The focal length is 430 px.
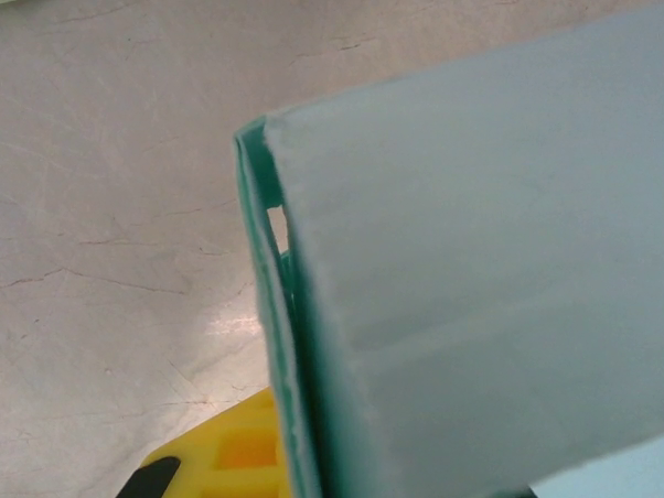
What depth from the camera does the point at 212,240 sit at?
213 mm

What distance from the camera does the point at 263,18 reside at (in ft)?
0.60

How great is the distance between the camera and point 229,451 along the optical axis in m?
0.07

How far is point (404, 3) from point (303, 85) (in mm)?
56

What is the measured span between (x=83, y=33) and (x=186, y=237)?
0.10 m

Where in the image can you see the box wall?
(470, 289)

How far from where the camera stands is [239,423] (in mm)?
72

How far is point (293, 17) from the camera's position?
0.605ft

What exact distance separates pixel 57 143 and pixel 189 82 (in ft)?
0.22

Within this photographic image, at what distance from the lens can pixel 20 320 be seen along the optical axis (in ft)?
0.71

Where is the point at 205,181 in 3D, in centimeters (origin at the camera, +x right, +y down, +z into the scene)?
(-6.0, -3.2, 20.3)

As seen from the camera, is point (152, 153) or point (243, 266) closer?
point (152, 153)

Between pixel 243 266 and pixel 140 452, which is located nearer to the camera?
pixel 243 266

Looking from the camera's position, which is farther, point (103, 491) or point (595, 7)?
point (103, 491)

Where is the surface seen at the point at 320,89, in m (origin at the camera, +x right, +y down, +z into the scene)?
(-0.005, -0.072, 0.196)

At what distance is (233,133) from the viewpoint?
0.647ft

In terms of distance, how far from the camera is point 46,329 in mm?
219

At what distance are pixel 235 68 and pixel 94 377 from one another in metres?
0.18
